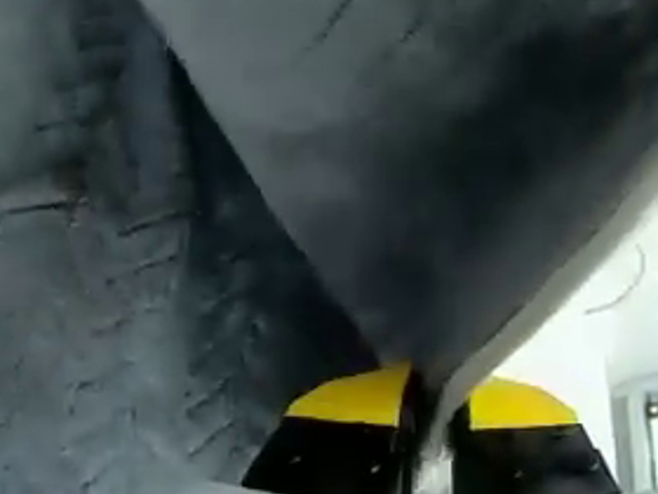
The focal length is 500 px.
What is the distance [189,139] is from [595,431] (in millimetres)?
824

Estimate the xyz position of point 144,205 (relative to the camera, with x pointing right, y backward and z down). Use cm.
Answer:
(-7.1, -18.2, -1.3)

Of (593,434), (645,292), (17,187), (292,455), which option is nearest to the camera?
(292,455)

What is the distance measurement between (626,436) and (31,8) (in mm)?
2395

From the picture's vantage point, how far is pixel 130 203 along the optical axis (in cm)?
17.8

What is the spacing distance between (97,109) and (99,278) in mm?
62

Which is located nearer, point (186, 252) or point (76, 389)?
point (76, 389)

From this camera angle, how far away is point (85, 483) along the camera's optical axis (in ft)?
0.468

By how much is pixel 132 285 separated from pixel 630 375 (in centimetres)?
264.1

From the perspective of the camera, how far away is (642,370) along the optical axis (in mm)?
2141

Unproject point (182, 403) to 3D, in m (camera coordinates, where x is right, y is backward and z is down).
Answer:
(-0.058, -0.182, 0.062)

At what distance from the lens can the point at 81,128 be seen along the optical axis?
0.163 meters

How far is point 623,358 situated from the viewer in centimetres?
222.6

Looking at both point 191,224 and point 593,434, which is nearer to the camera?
point 191,224

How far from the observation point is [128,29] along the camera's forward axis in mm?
179

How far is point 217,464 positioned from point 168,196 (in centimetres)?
10.9

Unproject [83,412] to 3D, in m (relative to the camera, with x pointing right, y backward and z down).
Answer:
(-0.085, -0.149, 0.060)

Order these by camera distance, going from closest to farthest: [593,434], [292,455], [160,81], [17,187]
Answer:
1. [292,455]
2. [17,187]
3. [160,81]
4. [593,434]

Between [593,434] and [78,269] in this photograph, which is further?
[593,434]

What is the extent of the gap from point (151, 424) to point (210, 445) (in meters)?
0.028

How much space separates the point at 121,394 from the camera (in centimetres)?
16.3

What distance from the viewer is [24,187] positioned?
0.145 metres

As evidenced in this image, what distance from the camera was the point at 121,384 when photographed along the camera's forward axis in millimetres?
164
